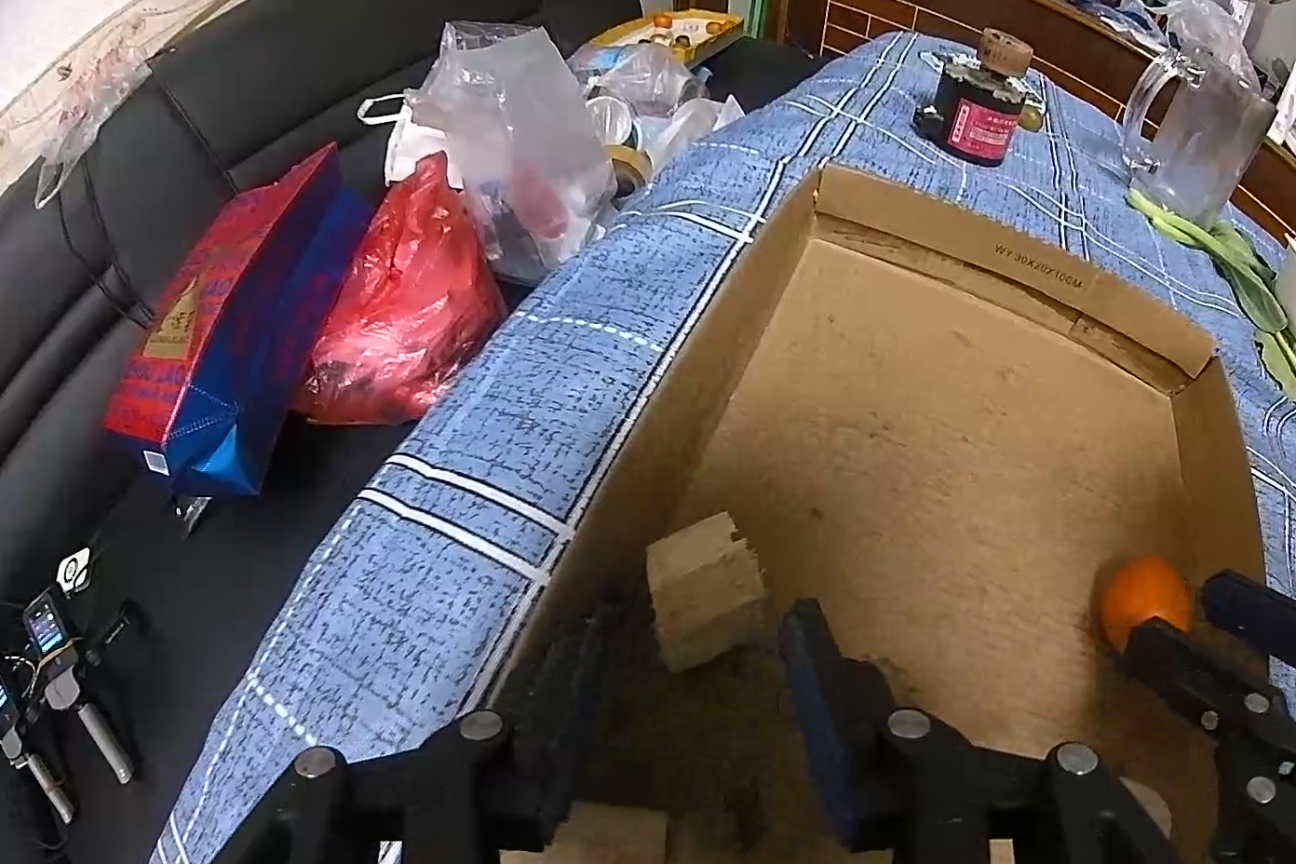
Input: Before the grasp: does the pale cut chunk fit within a 0.5 in grip aperture?
Output: no
Input: The pale cut chunk and the shallow cardboard box: which of them is farther from the lens?
Output: I think the shallow cardboard box.
